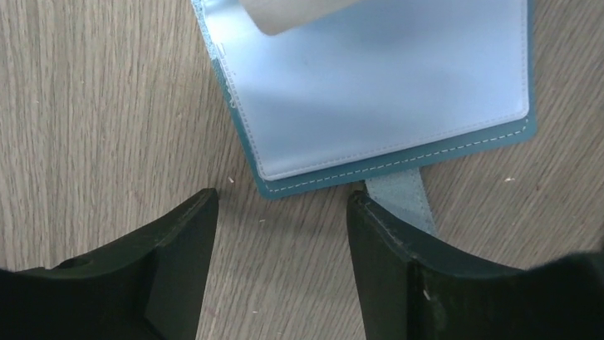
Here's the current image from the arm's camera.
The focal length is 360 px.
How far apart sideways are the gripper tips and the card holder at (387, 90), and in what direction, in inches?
Right 1.4in
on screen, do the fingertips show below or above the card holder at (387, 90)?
Below
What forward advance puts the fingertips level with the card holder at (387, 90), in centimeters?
About 1.0cm
